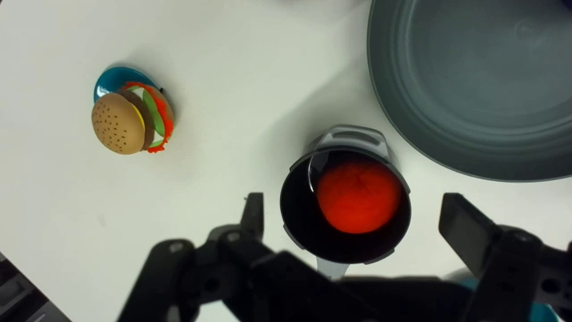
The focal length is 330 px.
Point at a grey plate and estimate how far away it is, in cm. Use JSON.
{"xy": [471, 57], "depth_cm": 28.6}
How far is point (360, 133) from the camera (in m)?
0.264
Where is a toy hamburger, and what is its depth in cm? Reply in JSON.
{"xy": [132, 113], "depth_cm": 32.0}
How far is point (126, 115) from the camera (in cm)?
31.8
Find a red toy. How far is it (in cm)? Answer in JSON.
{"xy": [358, 184], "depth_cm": 27.9}
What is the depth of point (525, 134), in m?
0.294
